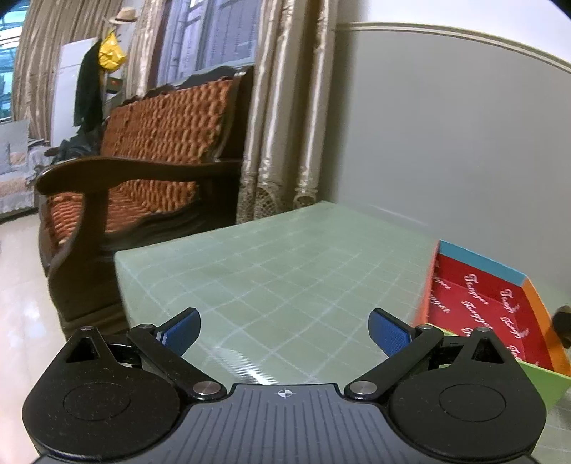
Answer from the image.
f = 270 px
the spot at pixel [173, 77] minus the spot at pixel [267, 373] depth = 128 centimetres
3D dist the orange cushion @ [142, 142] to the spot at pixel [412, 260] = 118 centimetres
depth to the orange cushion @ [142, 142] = 103 centimetres
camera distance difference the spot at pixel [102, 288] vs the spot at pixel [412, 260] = 14 centimetres
